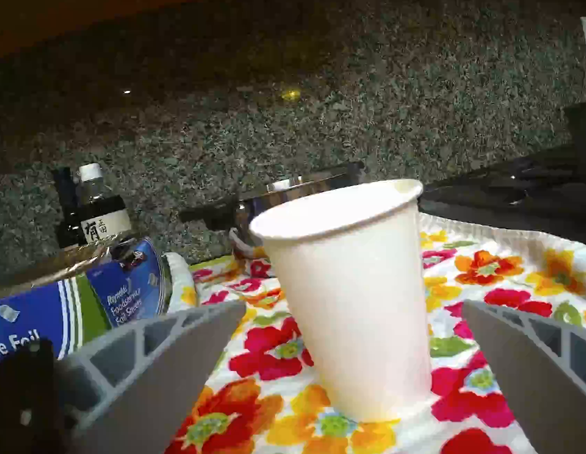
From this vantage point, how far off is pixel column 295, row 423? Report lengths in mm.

~176 millimetres.

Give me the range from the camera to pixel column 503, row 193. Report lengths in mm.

~415 millimetres.

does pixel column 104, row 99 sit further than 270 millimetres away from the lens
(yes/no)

Yes.

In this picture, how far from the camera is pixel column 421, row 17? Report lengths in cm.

~62.5 centimetres.

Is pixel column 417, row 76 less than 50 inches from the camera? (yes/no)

Yes.

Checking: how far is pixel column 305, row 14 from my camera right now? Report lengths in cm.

~59.5 centimetres.

